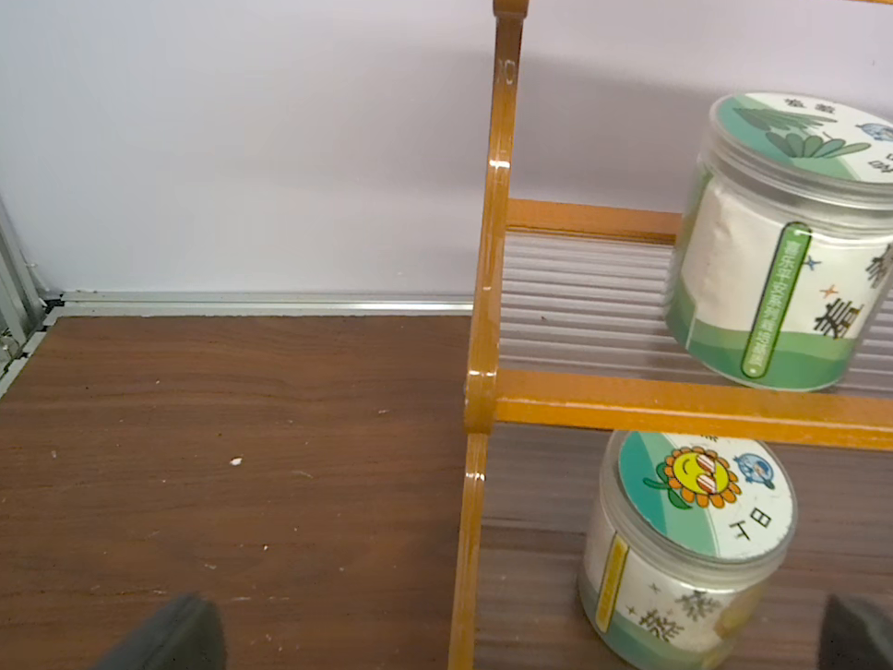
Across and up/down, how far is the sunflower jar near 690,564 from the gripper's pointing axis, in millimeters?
72 to the right, 126 down
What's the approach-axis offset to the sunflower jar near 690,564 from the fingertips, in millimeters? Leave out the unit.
107
